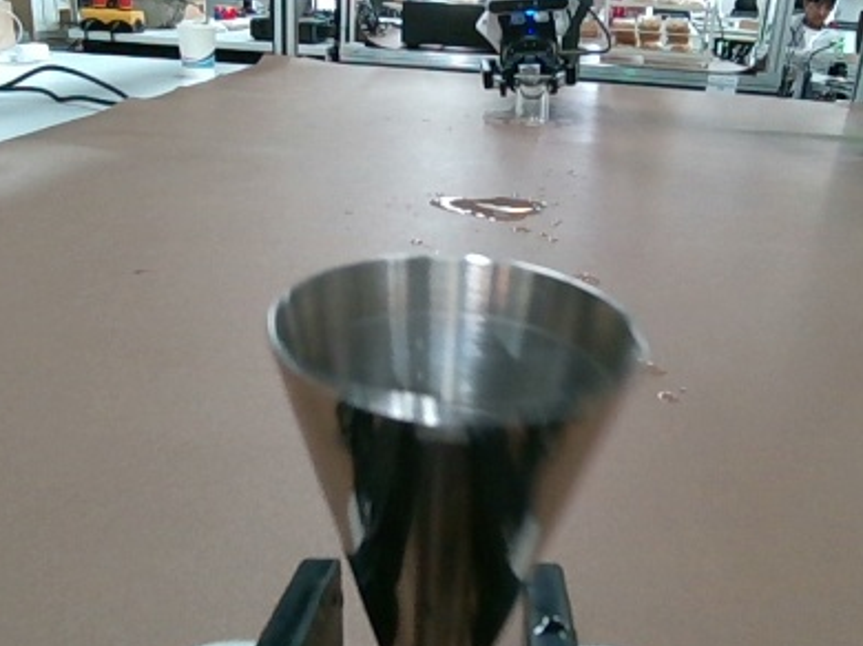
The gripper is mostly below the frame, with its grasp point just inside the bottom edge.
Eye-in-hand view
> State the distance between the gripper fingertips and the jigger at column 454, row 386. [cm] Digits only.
6.0
